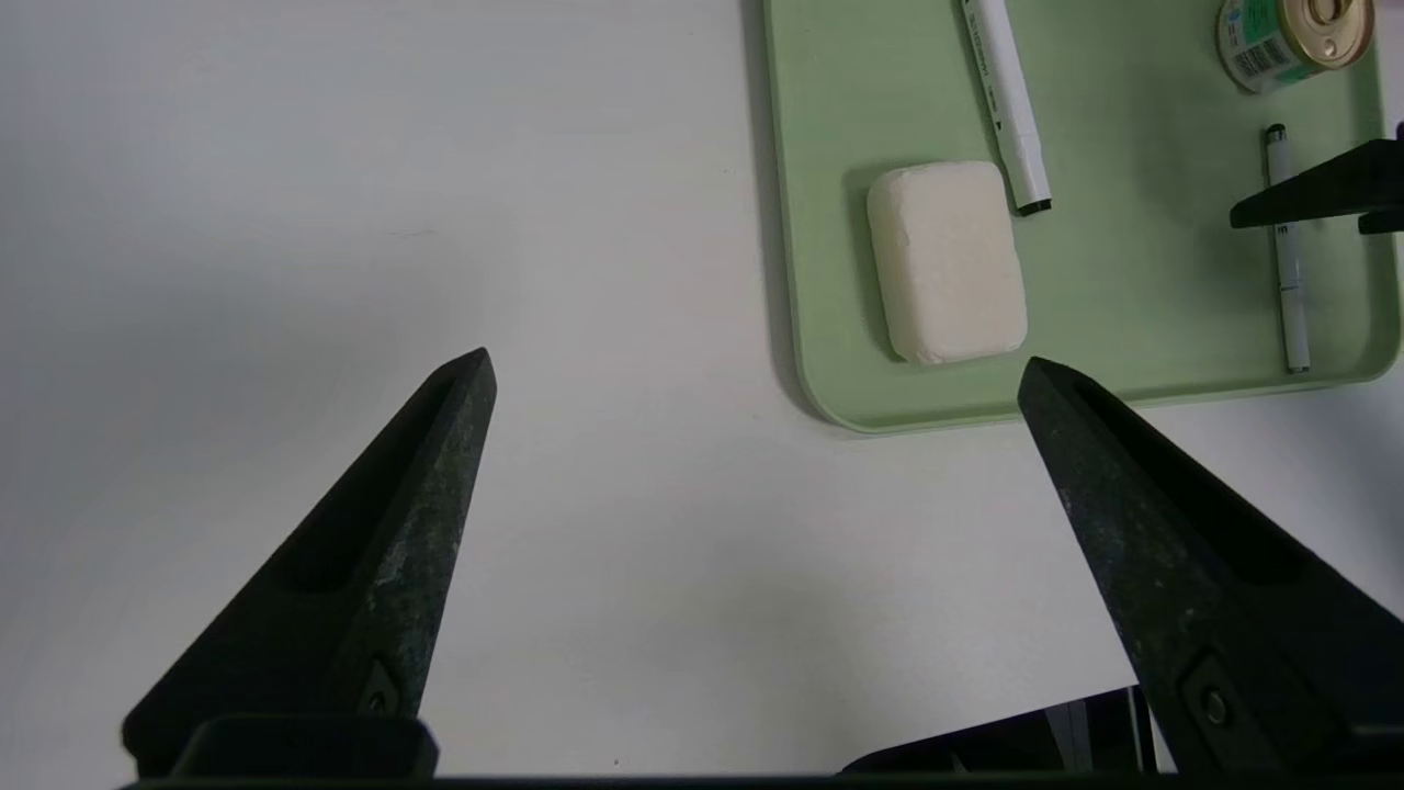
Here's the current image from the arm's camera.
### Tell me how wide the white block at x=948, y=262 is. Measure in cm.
6.3

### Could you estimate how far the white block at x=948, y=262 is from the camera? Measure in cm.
30.0

